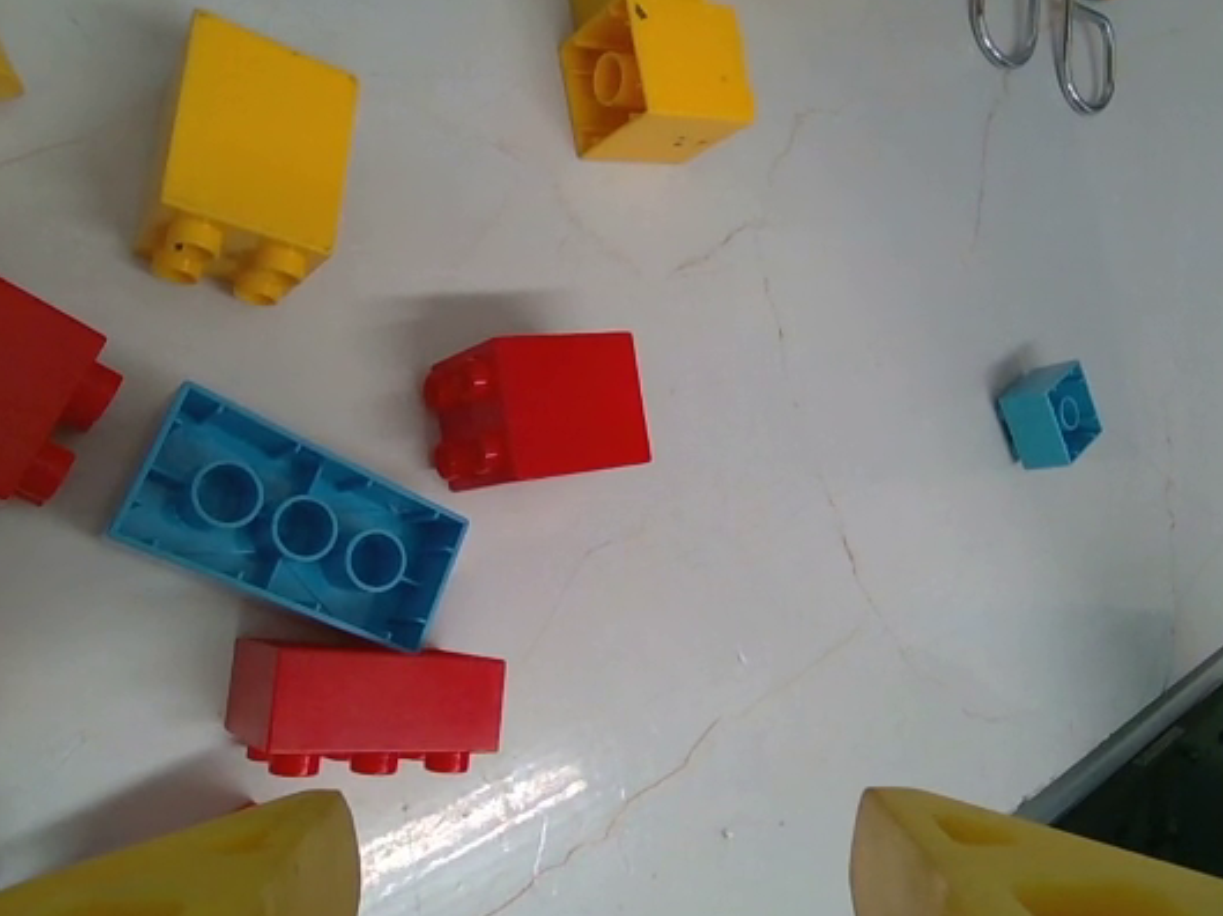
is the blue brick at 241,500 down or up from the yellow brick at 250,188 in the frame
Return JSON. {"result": "down"}
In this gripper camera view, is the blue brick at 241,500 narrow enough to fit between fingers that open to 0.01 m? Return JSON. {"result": false}
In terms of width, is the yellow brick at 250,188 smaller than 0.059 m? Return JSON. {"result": true}
